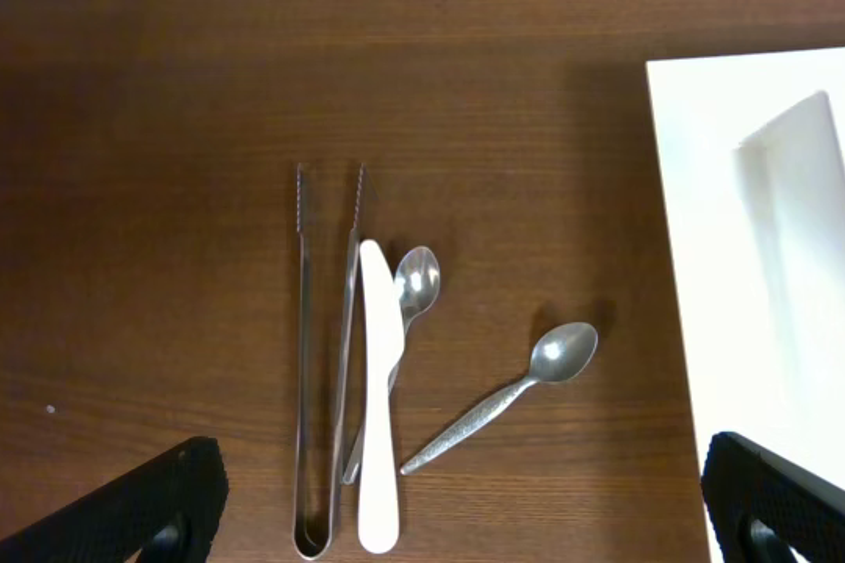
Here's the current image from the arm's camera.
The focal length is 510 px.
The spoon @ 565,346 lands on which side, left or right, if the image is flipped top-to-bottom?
right
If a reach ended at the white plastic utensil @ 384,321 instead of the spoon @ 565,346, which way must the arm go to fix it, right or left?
right
